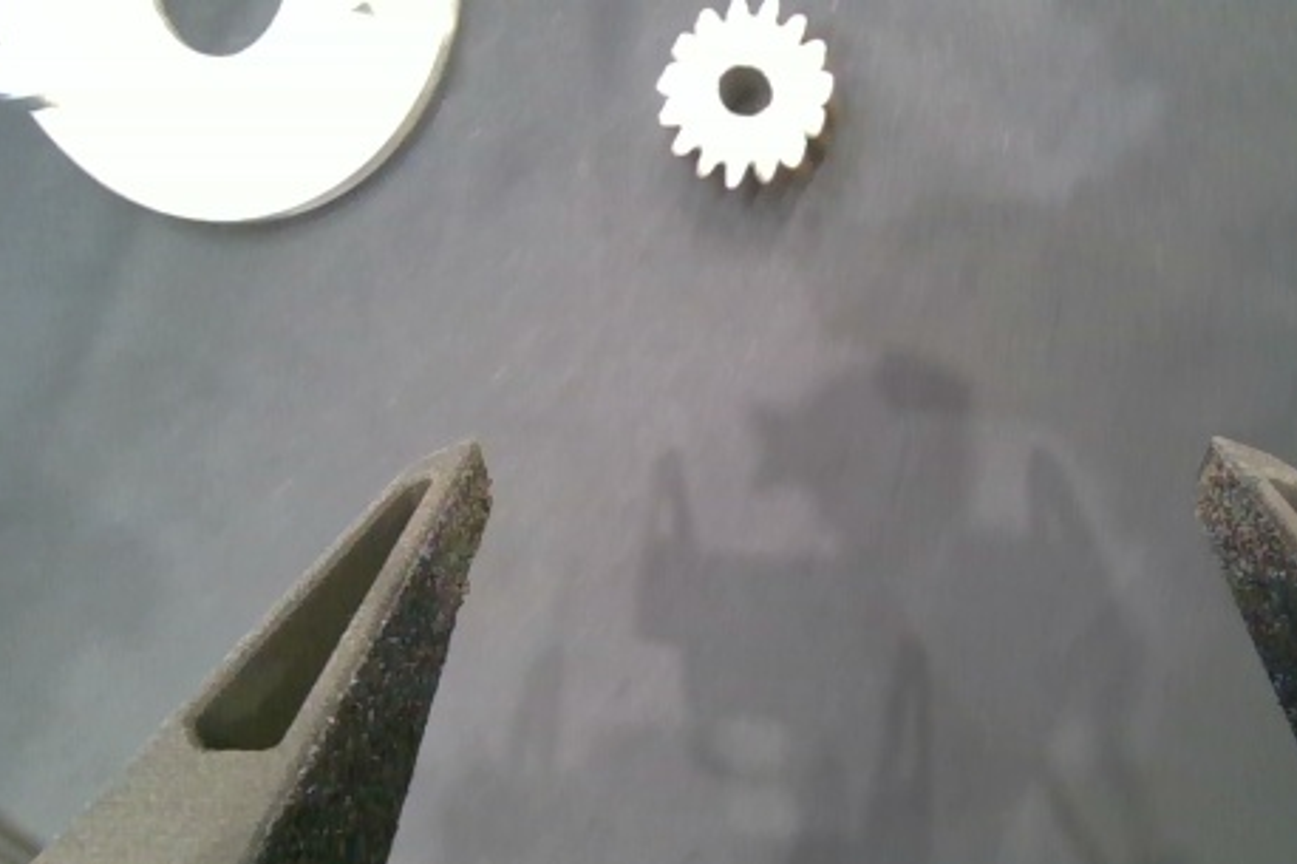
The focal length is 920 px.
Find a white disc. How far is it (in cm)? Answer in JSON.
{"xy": [225, 140], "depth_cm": 26.6}
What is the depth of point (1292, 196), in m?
0.239
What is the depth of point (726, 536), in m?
0.271
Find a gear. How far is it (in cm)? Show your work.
Position in the image: (749, 83)
Endpoints: (661, 93), (831, 93)
Size in the image = 831 − 661 = 170 px
Actual size ≈ 4.3 cm
Distance = focal length × actual size ÷ size in the image = 920 × 4.3 ÷ 170 = 23.3 cm
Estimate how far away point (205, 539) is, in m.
0.293
